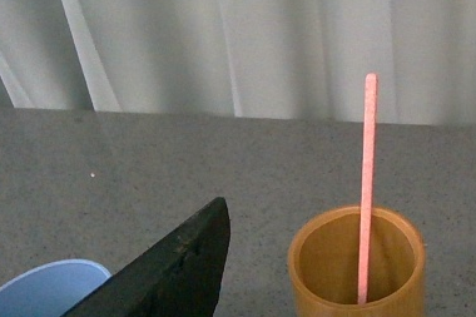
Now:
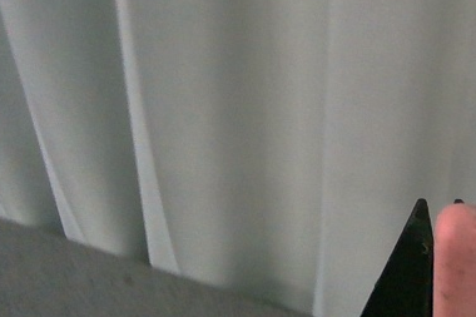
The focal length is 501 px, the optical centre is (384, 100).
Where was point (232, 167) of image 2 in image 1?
[146, 1]
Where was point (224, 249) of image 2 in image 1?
[154, 78]
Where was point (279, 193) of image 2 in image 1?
[189, 22]
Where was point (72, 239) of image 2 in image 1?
[19, 107]
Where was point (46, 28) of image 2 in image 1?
out of view
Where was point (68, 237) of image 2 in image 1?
[15, 105]
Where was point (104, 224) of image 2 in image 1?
[48, 83]
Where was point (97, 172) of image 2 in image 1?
[32, 33]
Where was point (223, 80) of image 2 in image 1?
out of view
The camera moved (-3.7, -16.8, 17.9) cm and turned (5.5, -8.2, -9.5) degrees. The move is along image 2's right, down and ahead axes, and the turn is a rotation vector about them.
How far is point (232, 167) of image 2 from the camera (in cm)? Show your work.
In image 1: (146, 1)
Lens distortion: small
Without the rotation = (146, 1) rotated by (-5.5, 8.2, 9.5) degrees = (246, 24)
Shift in y = 24 - 167 = -143 px
Pixels from centre = 24 - 100 = -76 px
Depth = (focal length · move down - pixels from centre · move ahead) / shift = (501 · (-16.8) - (-76) · 17.9) / (-143) = (-8416.8 - (-1360.4)) / (-143) = -7056.4 / (-143) = 49.3 cm
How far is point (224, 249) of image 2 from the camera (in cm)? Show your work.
In image 1: (154, 78)
Lens distortion: small
Without the rotation = (154, 78) rotated by (-5.5, 8.2, 9.5) degrees = (239, 96)
Shift in y = 96 - 249 = -153 px
Pixels from centre = 96 - 100 = -4 px
Depth = (focal length · move down - pixels from centre · move ahead) / shift = (501 · (-16.8) - (-4) · 17.9) / (-153) = (-8416.8 - (-71.6)) / (-153) = -8345.2 / (-153) = 54.5 cm
